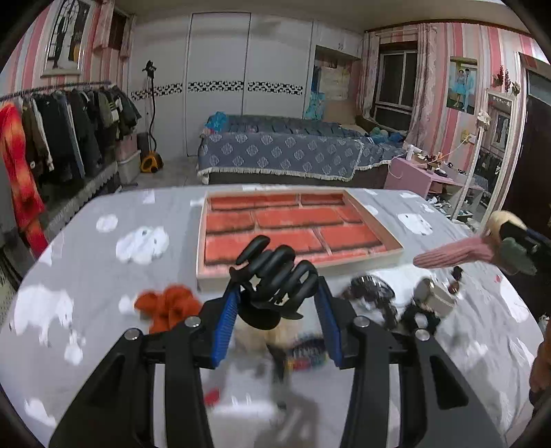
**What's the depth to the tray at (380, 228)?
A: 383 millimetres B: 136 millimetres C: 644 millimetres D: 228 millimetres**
A

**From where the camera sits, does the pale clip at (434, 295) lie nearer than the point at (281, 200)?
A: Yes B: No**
A

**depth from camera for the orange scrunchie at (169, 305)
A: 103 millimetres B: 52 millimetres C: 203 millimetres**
C

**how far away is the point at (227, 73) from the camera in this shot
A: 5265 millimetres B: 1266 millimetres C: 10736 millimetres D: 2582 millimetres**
D

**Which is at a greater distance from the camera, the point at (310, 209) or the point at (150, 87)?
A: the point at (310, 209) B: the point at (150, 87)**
B

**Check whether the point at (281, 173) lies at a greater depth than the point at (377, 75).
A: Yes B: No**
B

